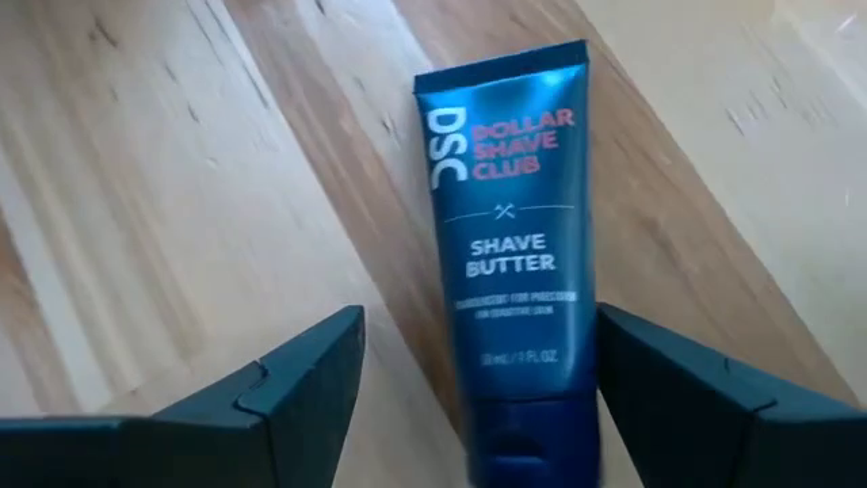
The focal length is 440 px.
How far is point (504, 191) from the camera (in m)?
0.091
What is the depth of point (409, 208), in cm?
11.6
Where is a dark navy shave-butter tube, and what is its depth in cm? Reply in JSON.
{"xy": [504, 103], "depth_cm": 9.3}
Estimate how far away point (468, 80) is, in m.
0.096
